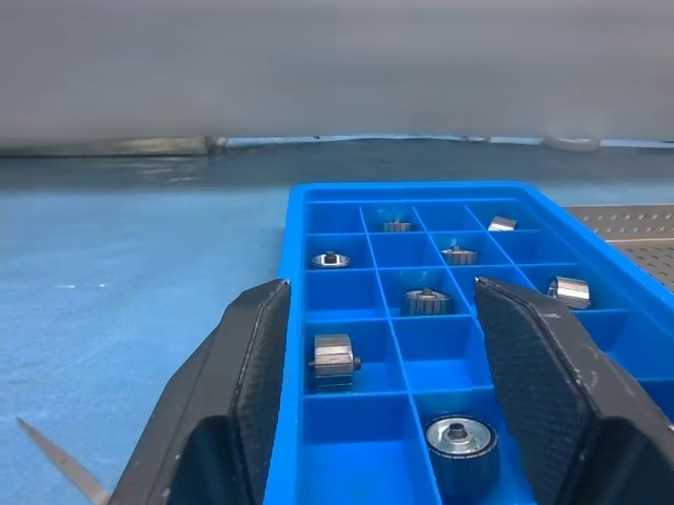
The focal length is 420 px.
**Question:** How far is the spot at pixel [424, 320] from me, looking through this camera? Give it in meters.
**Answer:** About 0.252 meters.

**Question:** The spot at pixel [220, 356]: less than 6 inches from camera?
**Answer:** Yes.

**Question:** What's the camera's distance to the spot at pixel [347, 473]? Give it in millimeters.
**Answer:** About 190 millimeters.

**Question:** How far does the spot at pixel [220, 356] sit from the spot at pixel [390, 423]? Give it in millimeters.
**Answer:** About 157 millimeters.

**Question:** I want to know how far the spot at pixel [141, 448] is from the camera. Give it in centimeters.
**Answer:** About 5.9 centimeters.

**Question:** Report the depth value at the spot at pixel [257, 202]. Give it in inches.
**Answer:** About 19.9 inches.

